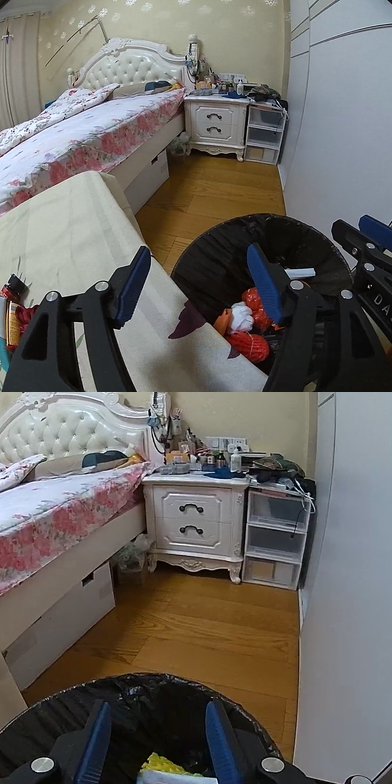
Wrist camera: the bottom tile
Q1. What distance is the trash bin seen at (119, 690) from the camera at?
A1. Approximately 28 centimetres.

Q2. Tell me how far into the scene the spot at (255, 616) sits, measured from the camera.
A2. Approximately 137 centimetres.

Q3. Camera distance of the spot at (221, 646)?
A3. Approximately 118 centimetres.

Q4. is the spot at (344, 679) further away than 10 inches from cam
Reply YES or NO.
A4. YES.

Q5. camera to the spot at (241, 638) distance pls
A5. Approximately 123 centimetres.

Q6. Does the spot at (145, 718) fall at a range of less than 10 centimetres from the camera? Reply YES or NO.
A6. NO.

